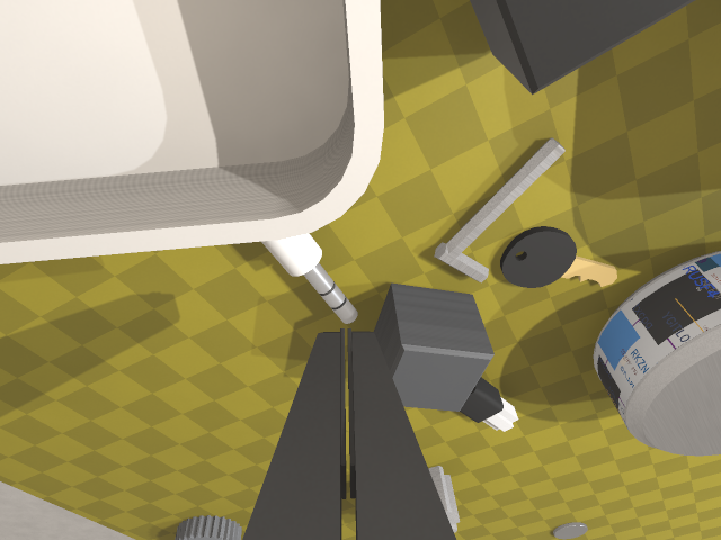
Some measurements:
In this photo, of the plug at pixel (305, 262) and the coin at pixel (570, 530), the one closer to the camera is the plug.
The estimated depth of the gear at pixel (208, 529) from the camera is 265 mm.
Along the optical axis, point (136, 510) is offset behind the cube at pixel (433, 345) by 117 mm.
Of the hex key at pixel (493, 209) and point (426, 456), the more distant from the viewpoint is point (426, 456).
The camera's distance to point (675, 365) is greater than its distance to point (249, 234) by 40 mm.
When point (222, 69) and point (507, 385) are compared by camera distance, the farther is point (507, 385).
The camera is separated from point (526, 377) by 204 mm.
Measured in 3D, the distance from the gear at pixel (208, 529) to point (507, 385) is 188 mm.
